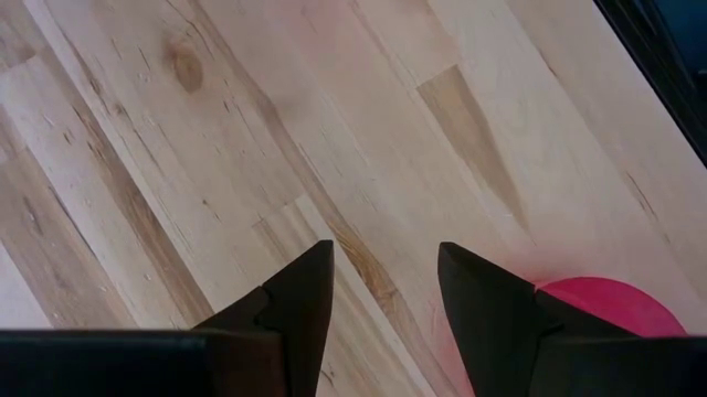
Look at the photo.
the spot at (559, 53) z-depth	23.3 cm
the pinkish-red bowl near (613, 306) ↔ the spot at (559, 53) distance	16.0 cm
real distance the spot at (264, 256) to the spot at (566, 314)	18.5 cm
